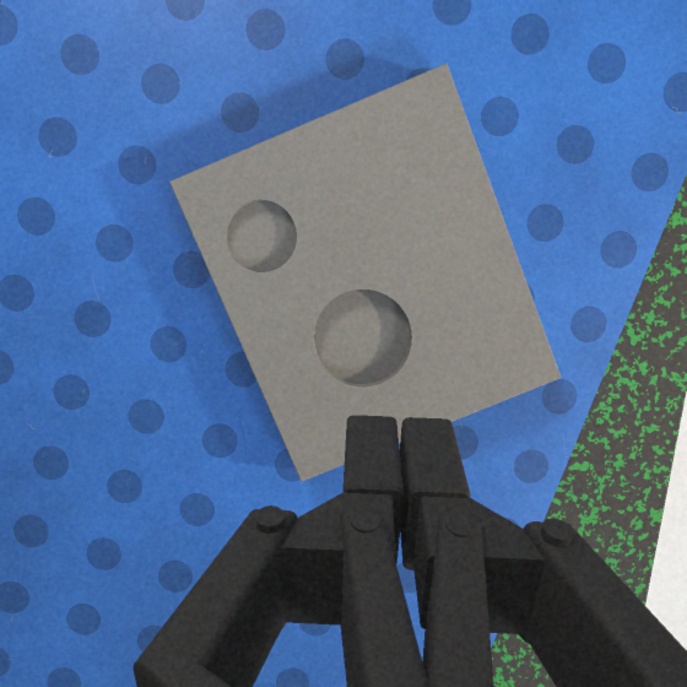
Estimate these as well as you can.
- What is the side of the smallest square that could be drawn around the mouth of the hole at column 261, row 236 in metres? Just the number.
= 0.03
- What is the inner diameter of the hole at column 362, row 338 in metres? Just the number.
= 0.04
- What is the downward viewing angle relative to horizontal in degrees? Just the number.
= 83
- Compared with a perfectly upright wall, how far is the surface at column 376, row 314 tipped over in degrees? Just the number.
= 90
